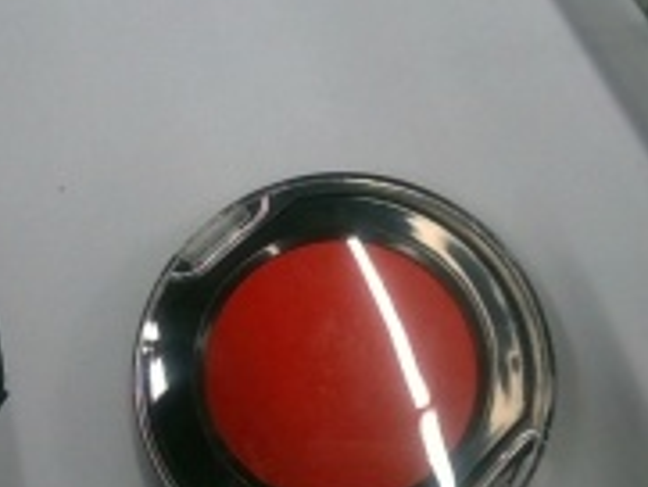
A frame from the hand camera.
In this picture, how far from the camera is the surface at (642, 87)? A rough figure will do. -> 6 inches.
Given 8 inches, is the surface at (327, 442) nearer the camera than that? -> Yes.
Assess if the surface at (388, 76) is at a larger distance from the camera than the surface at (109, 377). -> Yes.
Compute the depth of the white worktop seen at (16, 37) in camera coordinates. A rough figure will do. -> 6 inches.
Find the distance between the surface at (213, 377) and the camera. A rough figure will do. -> 5 inches.
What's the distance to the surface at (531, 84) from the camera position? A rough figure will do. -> 6 inches.
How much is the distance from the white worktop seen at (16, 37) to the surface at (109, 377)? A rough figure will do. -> 3 inches.
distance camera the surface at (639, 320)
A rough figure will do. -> 5 inches.
